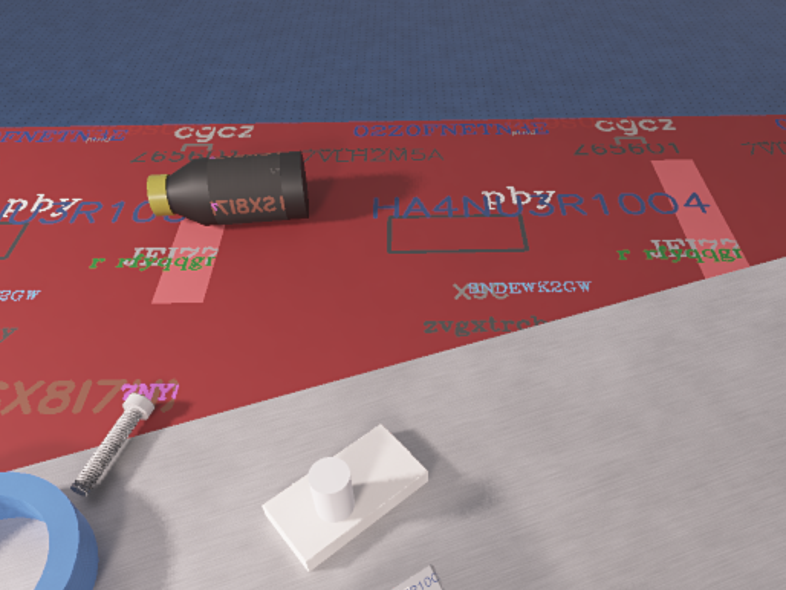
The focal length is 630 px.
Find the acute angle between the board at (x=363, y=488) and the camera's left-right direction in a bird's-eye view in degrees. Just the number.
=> 39
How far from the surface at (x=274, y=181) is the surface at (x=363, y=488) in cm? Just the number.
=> 24.4
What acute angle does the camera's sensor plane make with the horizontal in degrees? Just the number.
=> 46
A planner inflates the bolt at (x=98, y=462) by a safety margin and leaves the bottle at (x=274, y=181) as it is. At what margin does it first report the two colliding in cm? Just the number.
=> 15.7
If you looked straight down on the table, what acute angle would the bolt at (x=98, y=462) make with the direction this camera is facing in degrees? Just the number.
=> 19
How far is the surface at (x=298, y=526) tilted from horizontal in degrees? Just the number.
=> 0
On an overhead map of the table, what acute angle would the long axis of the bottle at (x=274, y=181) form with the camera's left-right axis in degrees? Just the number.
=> 5
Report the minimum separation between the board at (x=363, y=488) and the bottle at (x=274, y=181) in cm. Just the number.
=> 19.6
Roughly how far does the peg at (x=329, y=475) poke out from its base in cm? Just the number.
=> 2.9
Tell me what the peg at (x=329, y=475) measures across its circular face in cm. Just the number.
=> 2.0
